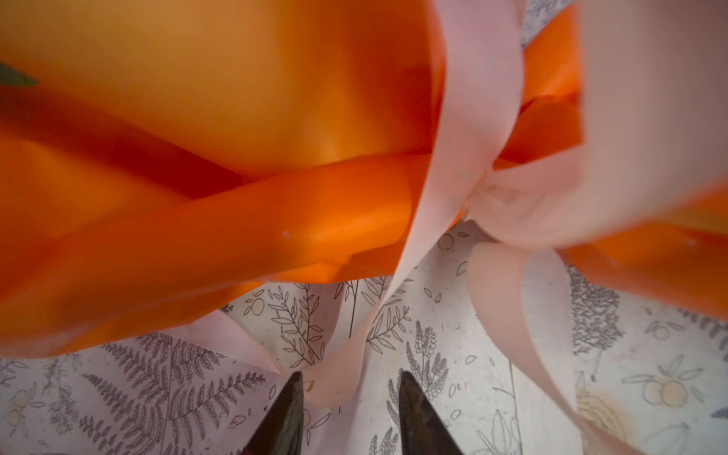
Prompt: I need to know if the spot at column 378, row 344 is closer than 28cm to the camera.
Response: Yes.

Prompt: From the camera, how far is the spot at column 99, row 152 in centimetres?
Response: About 7.2cm.

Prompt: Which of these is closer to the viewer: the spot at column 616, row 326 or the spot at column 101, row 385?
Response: The spot at column 616, row 326.

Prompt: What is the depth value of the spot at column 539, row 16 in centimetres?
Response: About 12.7cm.

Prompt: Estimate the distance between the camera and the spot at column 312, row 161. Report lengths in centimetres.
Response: About 6.1cm.

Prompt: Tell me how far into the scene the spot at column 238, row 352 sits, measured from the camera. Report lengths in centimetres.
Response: About 13.1cm.

